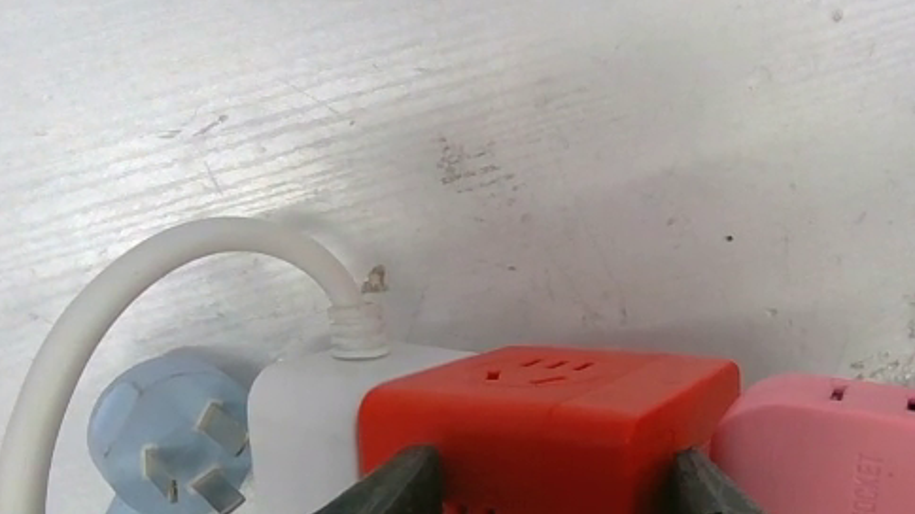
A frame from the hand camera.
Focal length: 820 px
If the red cube socket and the pink plug at (895, 471) were both pushed rightward across the camera's view, which of the pink plug at (895, 471) or the red cube socket would be in the lead?
the pink plug

Counting items across the picture from one side, which side, left or right, should you count from for the blue plug at (165, 435) to be counted after the red cube socket?
right

If the pink plug at (895, 471) were pushed to the left in the image, would it end up nearer the photo's centre?
yes

If the image were mirrored left to right before planning, on which side, left or right, would the blue plug at (165, 435) appear?
right

